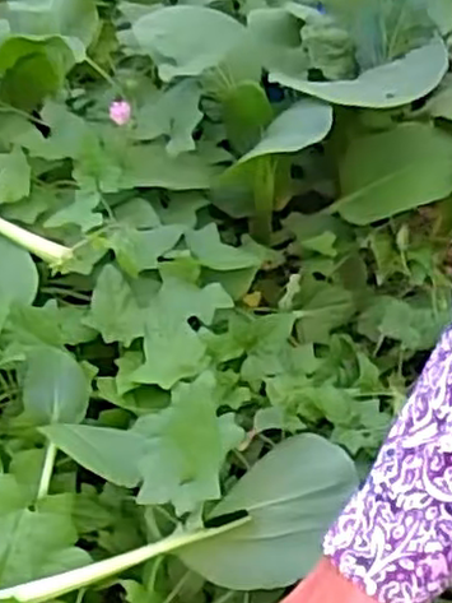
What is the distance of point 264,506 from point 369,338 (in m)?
0.128

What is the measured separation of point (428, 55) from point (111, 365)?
0.215m

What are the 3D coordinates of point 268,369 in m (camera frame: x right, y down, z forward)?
(0.021, 0.035, 0.442)

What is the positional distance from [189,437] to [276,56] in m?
0.236

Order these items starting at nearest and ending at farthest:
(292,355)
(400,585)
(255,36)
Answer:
(400,585), (292,355), (255,36)

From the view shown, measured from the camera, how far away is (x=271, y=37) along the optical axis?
1.617ft

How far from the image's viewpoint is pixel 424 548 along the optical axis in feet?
0.954

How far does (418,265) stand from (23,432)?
0.720 ft

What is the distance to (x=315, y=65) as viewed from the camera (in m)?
0.477

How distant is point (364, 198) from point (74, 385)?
0.191m

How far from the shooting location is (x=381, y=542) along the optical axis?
0.298m

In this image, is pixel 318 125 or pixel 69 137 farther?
pixel 69 137

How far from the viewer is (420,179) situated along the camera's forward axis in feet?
1.486

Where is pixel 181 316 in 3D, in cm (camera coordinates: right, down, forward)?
(-2.2, 0.8, 42.5)

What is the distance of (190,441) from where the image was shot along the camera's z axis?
0.366 metres

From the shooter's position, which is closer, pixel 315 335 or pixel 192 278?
pixel 192 278

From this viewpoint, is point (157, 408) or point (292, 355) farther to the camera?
point (292, 355)

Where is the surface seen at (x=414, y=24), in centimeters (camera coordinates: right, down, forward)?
(10.3, -15.1, 47.9)

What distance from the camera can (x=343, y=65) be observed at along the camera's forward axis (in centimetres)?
48.0

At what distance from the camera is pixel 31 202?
1.499ft

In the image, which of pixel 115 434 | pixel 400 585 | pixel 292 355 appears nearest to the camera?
pixel 400 585

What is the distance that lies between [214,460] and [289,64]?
0.788 ft

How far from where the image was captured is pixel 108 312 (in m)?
0.433
